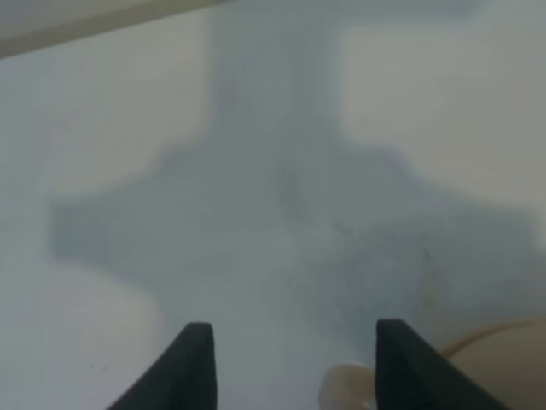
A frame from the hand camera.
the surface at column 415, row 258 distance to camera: 0.201 m
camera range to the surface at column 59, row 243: 0.224 m
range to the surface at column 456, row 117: 0.208 m
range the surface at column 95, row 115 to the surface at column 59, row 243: 0.057 m
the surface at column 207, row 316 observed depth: 0.209 m
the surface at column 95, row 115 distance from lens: 0.230 m
